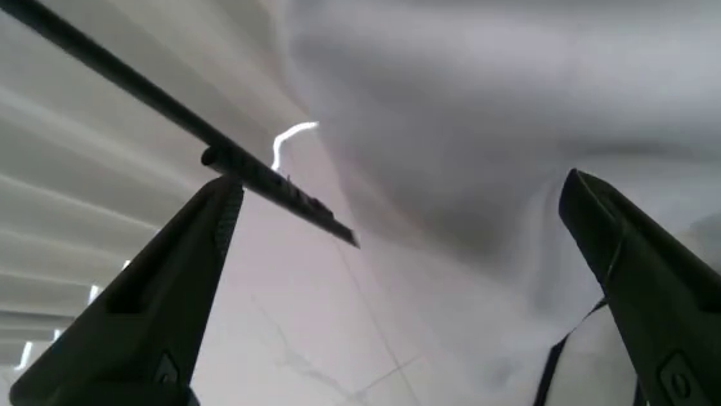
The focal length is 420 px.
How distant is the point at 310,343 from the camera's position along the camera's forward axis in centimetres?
117.4

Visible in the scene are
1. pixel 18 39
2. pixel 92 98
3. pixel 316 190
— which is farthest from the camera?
pixel 316 190

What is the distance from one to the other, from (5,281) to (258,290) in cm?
78.5

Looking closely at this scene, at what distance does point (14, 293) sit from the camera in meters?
1.36

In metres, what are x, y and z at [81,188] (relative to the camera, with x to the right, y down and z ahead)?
(-0.812, -0.042, 1.228)

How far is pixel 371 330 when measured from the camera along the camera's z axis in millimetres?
1115

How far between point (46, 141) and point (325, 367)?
0.95 metres

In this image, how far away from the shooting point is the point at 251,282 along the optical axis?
1.33 meters

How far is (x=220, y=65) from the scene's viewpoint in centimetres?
113.9

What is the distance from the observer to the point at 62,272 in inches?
55.38

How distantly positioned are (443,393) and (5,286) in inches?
53.58

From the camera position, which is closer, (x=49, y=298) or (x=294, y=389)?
(x=294, y=389)

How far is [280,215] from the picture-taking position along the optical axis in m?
1.37

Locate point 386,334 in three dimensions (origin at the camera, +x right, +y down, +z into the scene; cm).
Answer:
(7.1, 34.2, 109.5)

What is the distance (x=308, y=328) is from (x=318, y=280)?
0.14 m

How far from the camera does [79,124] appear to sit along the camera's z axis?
1.09 meters

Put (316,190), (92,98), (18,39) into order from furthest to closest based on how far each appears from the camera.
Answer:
(316,190) → (92,98) → (18,39)

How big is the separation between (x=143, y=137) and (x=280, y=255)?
0.52 meters

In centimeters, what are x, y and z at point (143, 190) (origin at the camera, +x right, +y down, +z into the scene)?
(-70.5, -4.3, 137.1)

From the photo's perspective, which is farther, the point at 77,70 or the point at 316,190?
the point at 316,190

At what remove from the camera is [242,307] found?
1312mm

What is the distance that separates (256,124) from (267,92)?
0.14m

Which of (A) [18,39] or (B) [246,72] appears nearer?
(A) [18,39]
